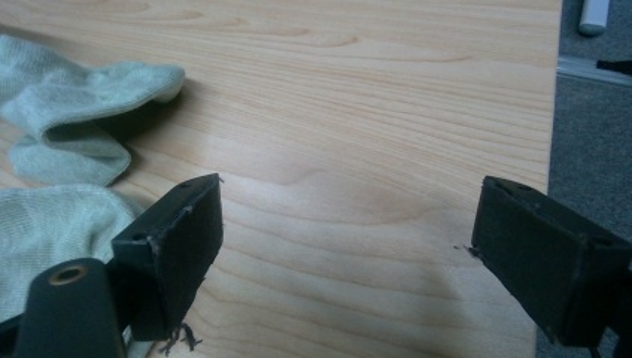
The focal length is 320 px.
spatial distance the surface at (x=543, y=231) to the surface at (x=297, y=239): 83 millimeters
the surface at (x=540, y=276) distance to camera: 72 millimeters
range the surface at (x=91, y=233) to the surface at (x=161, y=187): 38 millimeters
